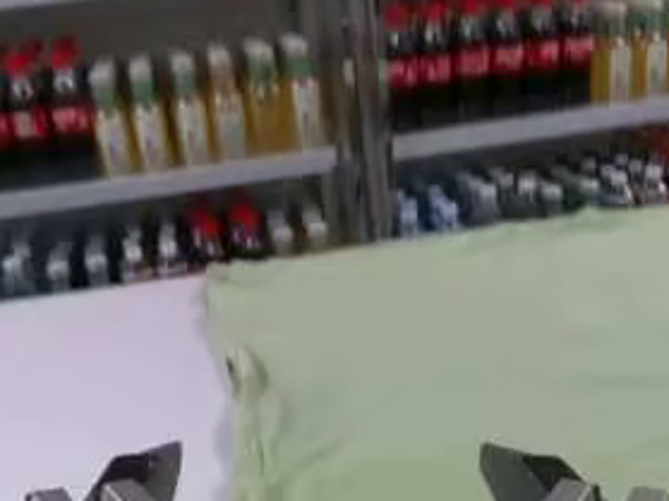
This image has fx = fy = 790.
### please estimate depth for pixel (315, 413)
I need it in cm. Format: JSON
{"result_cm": 41.2}

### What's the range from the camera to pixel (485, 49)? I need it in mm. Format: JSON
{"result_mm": 1167}

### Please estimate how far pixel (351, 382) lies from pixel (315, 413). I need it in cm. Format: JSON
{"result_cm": 3.5}

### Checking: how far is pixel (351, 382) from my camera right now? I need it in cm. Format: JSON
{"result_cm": 43.9}

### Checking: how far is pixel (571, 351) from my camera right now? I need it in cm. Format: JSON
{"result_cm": 45.6}

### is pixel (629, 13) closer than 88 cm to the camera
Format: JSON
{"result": false}

